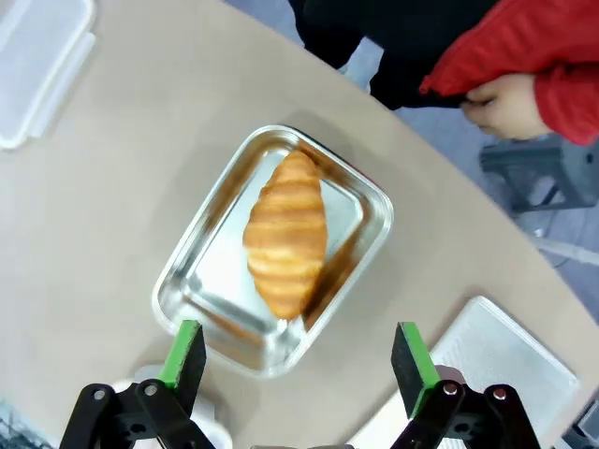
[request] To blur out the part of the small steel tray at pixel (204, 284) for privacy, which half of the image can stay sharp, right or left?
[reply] Right
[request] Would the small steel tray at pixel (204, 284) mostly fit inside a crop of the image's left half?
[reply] Yes
